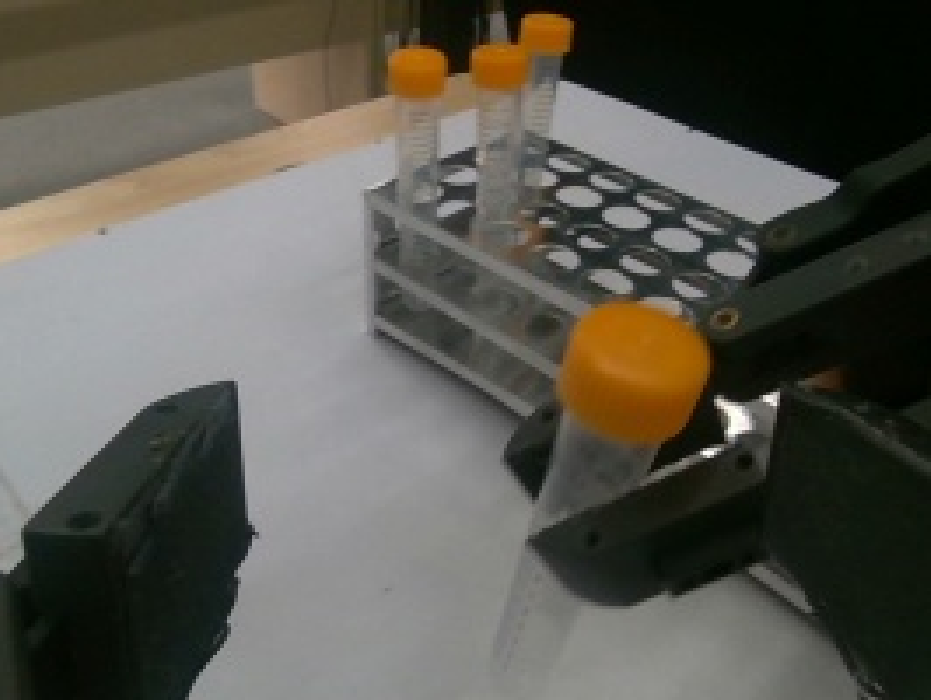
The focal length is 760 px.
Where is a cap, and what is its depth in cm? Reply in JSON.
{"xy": [635, 365], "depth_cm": 10.8}
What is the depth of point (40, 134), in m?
2.127
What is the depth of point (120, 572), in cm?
6.7
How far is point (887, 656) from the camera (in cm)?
7.7
